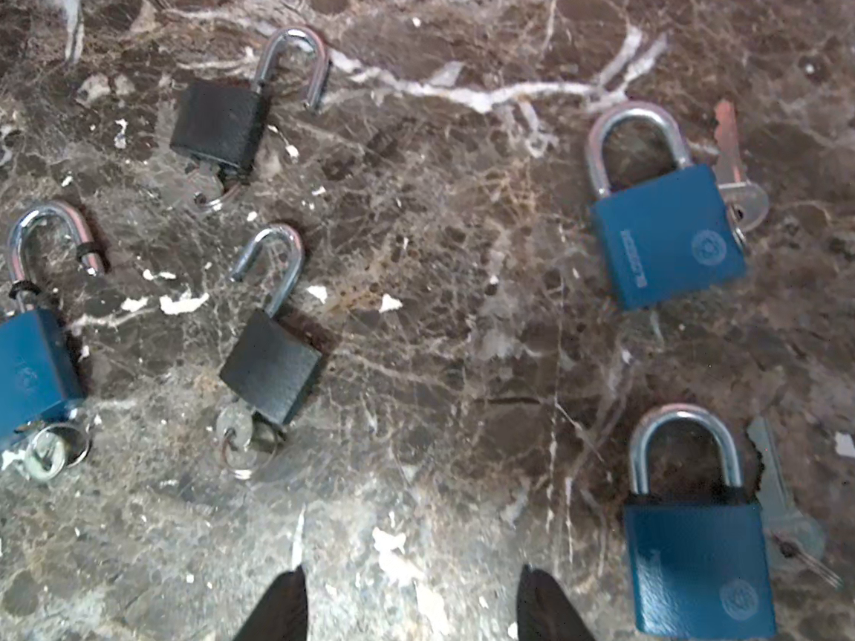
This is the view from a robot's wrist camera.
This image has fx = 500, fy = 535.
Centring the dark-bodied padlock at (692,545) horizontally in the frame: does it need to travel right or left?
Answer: left
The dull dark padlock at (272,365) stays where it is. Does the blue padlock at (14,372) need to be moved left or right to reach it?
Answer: right
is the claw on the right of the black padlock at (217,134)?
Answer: yes
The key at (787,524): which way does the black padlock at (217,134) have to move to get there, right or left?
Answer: right
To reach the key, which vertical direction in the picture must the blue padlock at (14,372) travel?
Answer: down
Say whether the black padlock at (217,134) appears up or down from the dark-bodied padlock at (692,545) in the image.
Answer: up
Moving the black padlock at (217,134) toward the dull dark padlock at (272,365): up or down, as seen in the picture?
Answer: down
